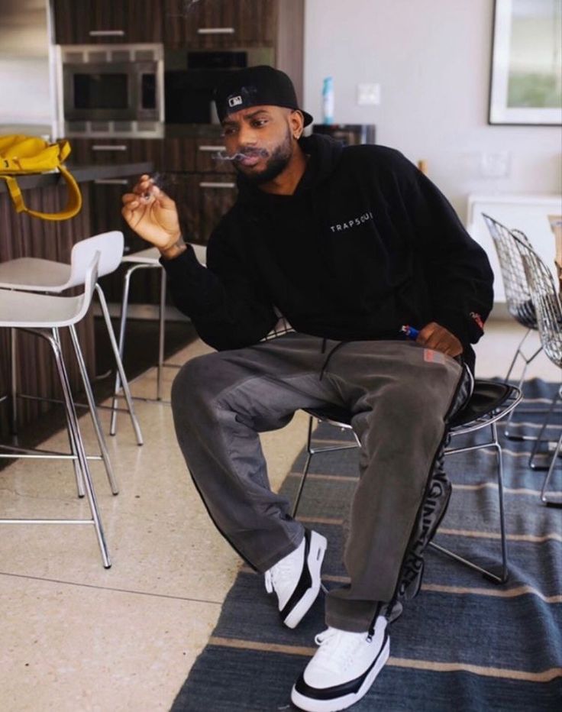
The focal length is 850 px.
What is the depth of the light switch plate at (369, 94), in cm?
507.8
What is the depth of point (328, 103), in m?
4.984
